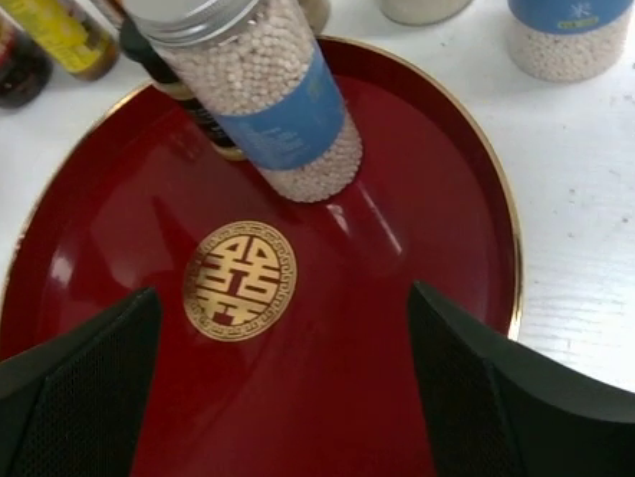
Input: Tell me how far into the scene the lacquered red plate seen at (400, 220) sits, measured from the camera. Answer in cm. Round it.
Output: Roughly 30 cm from the viewpoint.
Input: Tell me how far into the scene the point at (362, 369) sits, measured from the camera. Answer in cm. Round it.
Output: Roughly 28 cm from the viewpoint.
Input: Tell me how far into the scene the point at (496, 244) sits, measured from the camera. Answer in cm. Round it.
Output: Roughly 27 cm from the viewpoint.
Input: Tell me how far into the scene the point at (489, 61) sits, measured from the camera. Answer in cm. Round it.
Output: Roughly 32 cm from the viewpoint.
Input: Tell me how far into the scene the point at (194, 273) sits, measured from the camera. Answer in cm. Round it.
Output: Roughly 33 cm from the viewpoint.
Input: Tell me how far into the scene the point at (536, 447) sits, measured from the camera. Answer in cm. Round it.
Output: Roughly 7 cm from the viewpoint.
